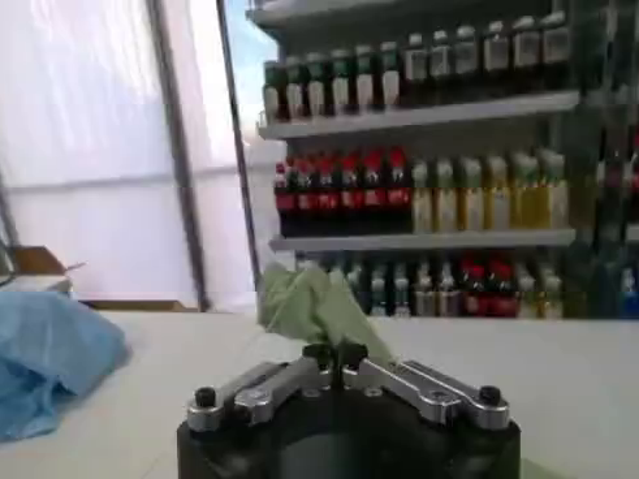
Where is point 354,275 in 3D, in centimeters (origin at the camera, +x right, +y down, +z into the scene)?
(11.1, 11.5, 137.7)

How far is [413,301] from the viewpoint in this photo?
4.471ft

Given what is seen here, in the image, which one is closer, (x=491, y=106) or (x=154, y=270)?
(x=491, y=106)

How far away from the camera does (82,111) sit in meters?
2.110

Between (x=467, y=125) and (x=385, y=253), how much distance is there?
0.512m

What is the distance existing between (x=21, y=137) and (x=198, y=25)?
117.1 centimetres

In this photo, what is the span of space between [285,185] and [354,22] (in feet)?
1.893

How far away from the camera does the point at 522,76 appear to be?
1.191 m

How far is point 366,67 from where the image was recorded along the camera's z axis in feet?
4.093

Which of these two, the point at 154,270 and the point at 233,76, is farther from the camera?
the point at 154,270

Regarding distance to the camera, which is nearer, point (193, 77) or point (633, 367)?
point (633, 367)

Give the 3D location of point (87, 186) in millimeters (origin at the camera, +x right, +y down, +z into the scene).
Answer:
(-1221, -277, 2224)

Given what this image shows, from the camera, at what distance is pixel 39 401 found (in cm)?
47.0

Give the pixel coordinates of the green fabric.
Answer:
(314,311)

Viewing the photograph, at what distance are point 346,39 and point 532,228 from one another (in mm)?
864

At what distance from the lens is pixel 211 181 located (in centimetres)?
208.4

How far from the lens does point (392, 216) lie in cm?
132.3

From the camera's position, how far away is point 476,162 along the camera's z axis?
1.264m
